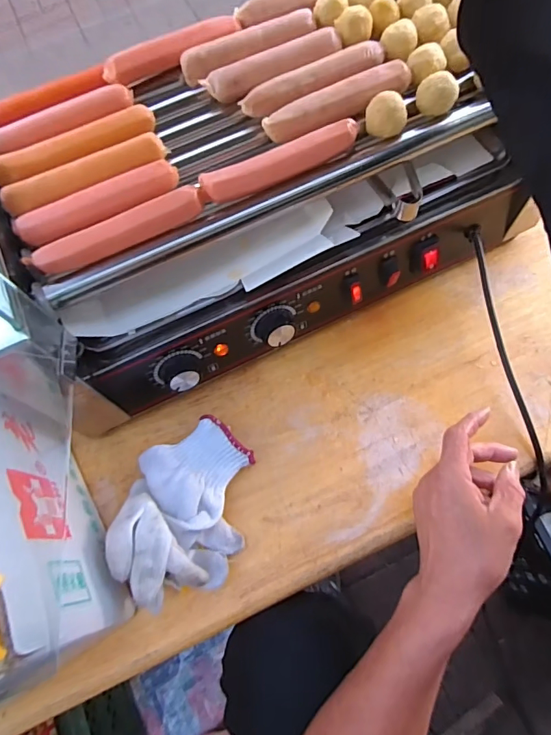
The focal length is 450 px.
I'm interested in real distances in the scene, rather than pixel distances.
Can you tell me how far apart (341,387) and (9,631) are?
1.186ft

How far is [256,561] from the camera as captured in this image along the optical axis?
451mm

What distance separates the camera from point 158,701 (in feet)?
2.866

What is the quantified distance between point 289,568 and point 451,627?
15.7cm

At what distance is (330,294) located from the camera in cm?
47.4

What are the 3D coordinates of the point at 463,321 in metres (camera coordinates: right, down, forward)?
(0.220, -0.054, 0.532)

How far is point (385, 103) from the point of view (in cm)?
37.3

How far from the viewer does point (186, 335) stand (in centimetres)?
43.5

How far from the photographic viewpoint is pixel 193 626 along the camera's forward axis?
1.417ft

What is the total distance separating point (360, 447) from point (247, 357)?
0.510ft

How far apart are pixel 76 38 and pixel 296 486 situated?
1911 millimetres

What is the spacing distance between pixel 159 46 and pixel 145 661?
0.574 m

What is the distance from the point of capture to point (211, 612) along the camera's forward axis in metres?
0.435

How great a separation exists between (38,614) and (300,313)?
1.100 ft

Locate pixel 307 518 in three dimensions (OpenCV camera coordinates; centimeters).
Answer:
(3.2, 15.3, 46.2)

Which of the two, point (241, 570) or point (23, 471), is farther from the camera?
point (241, 570)

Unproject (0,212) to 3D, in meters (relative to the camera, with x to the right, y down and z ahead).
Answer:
(-0.229, -0.129, 0.378)

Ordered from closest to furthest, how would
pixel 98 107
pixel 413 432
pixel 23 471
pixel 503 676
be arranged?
pixel 23 471, pixel 98 107, pixel 413 432, pixel 503 676

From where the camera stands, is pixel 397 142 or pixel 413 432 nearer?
pixel 397 142

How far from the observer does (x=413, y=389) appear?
20.03 inches

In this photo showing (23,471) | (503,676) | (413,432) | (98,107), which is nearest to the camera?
(23,471)

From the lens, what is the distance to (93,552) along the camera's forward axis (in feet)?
1.332

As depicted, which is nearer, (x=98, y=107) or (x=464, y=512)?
(x=464, y=512)
